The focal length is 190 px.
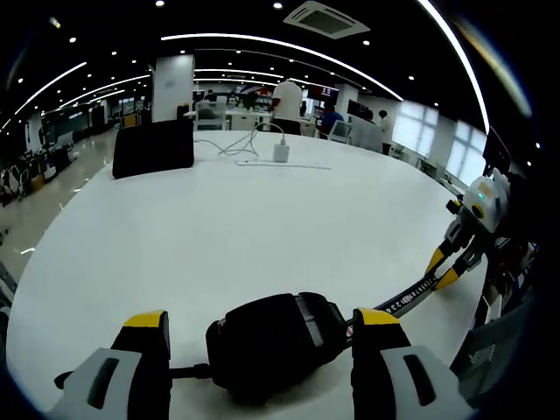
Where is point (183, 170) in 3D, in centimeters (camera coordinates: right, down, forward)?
(-19.4, -11.0, 37.2)

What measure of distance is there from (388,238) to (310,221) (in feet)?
0.46

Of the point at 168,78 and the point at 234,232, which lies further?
the point at 168,78

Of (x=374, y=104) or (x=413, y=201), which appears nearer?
(x=413, y=201)

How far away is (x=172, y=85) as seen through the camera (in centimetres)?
334.9

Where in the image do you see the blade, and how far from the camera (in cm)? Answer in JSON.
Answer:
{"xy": [411, 297], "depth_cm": 16.9}

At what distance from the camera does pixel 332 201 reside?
1.080 ft

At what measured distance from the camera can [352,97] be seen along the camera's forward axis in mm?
4676

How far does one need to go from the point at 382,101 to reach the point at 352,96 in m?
1.09

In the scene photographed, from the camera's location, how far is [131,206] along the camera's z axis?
9.88 inches

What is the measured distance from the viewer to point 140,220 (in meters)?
0.23

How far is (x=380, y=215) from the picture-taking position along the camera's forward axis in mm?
314

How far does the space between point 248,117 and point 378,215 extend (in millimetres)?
2986

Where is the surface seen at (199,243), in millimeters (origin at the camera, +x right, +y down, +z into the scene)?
(-85, 29, 211)

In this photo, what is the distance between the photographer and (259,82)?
4.66 m

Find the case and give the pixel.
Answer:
(275, 340)

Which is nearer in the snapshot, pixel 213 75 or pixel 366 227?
pixel 366 227

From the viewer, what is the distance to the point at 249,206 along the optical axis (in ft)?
0.94

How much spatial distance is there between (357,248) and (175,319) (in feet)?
0.77
